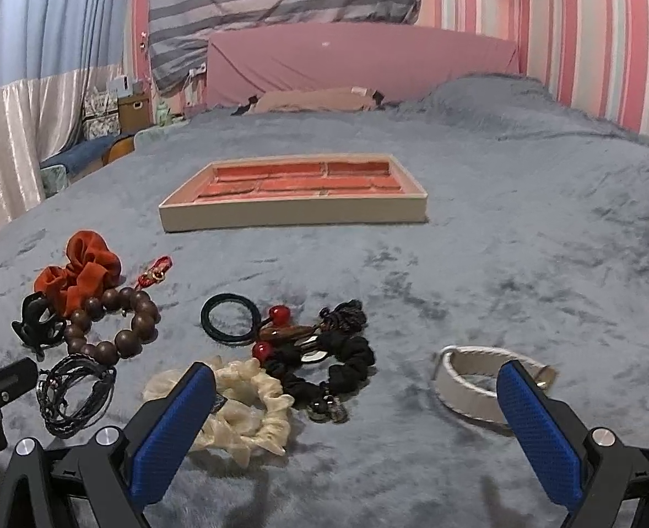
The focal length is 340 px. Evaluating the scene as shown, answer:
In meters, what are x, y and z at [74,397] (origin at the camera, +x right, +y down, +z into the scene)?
(-0.181, 0.092, 0.180)

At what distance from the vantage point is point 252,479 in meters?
0.139

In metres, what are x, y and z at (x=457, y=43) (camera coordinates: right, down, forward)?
(0.795, -1.380, 1.681)

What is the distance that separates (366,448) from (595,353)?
19.9 cm

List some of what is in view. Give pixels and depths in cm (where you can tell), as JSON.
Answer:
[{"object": "white band", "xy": [467, 388]}, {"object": "black scrunchie", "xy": [348, 365], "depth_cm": 20.2}, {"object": "tray", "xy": [293, 211], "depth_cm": 39.2}, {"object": "cream scrunchie", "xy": [238, 412], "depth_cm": 15.9}, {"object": "blanket", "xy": [546, 260], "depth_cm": 31.7}]

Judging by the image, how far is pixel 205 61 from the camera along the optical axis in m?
1.857

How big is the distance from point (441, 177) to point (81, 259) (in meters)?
0.565

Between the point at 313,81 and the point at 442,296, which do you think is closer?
the point at 442,296

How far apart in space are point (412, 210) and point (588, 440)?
35.8 centimetres

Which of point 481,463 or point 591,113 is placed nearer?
point 481,463

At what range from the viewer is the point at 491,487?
13.2 centimetres

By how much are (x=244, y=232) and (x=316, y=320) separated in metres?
0.180

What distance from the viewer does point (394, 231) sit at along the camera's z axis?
1.266 ft

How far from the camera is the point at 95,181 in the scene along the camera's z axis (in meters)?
0.710

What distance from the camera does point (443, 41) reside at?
1686mm

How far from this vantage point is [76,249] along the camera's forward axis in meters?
0.276

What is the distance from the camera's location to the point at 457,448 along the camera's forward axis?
0.157 m

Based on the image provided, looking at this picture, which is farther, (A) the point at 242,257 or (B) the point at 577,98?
(B) the point at 577,98
